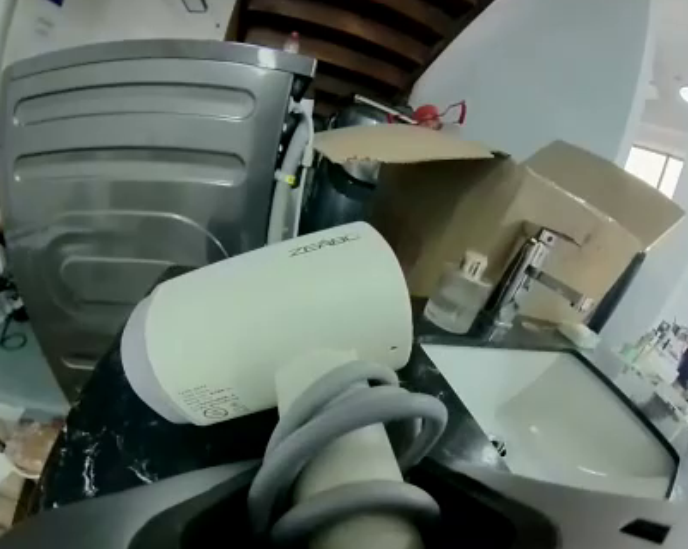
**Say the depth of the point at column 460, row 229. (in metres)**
0.432

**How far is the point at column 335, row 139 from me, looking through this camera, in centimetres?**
45.5

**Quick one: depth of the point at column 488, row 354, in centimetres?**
33.9

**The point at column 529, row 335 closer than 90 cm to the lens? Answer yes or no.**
Yes.

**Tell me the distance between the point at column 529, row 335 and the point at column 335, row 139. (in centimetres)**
49.6

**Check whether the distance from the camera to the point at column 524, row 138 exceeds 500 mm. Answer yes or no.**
Yes.

